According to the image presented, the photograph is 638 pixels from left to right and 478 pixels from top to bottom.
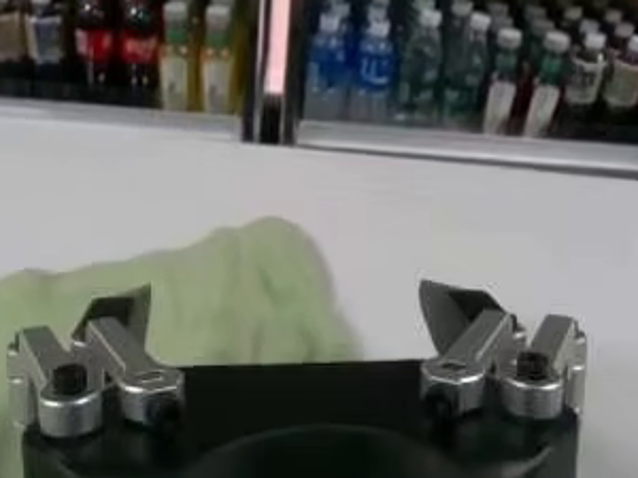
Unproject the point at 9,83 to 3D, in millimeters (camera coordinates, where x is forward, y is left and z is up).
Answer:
(1165, 532, 267)

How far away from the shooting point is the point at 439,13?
3.636 ft

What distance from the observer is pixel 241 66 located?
3.909 feet

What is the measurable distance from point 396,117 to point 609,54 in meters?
0.364

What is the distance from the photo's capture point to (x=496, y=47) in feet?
3.745

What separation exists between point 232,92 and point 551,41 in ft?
1.759

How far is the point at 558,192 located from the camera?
1.070ft

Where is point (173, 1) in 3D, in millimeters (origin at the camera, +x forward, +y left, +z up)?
(1145, 247, 402)

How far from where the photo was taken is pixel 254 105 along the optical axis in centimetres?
105.5

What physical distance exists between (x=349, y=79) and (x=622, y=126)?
1.539ft

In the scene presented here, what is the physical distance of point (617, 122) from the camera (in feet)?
3.872

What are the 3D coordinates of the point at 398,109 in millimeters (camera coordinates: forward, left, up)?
(1193, -136, 224)

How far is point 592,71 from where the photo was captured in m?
1.114

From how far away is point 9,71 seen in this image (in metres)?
1.158

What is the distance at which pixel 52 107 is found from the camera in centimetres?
113.9
